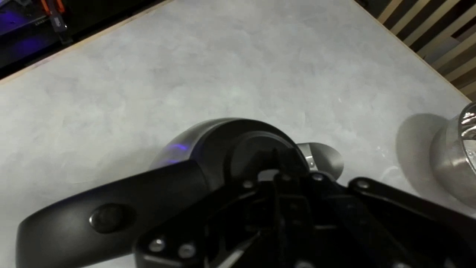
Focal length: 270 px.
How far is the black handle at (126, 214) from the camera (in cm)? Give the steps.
Physical size: about 11.1 cm
Endpoints: (16, 250), (208, 189)
Size in the image = sqrt((208 - 16)^2 + (250 - 189)^2) = 201 px
Depth = focal length * physical size / size in the image = 270 * 11.1 / 201 = 14.9 cm
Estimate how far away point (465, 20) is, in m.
0.824
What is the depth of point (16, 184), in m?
0.336
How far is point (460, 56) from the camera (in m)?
0.883
